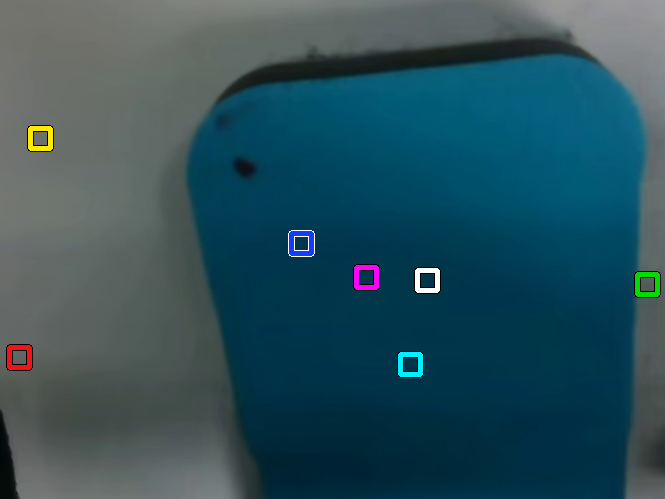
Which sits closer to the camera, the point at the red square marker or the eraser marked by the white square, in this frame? eraser marked by the white square
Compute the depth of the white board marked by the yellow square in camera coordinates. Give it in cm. 11.7
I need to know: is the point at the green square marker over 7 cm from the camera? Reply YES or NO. YES
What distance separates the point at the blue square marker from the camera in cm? 10.7
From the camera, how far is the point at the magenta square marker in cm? 10.8
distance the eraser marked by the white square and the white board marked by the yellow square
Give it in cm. 6.6
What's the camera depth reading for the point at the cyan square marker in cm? 11.3
